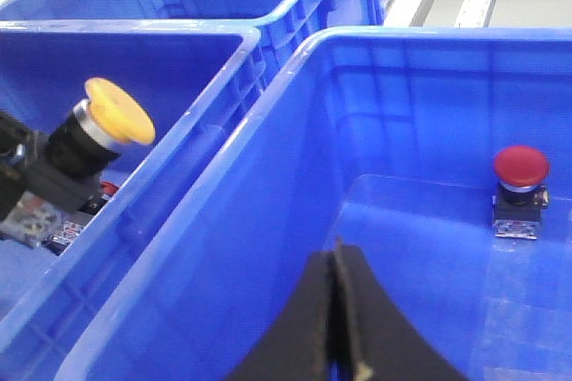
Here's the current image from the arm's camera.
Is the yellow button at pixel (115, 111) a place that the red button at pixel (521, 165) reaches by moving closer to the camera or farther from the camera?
closer

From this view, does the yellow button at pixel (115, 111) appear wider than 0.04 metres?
no

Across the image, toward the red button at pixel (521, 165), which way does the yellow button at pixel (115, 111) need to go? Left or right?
right

